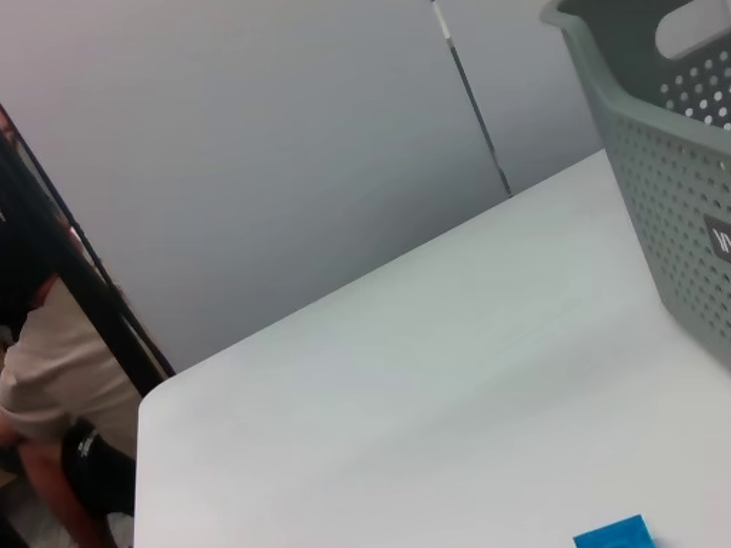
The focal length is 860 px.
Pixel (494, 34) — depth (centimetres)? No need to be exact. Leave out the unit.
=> 81
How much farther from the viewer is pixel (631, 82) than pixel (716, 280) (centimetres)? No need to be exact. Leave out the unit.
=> 10
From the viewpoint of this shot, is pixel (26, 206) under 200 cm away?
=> yes
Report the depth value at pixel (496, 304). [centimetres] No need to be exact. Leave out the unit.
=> 61
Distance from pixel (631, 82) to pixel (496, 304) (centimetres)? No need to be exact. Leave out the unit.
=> 19
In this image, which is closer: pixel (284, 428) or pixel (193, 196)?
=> pixel (284, 428)
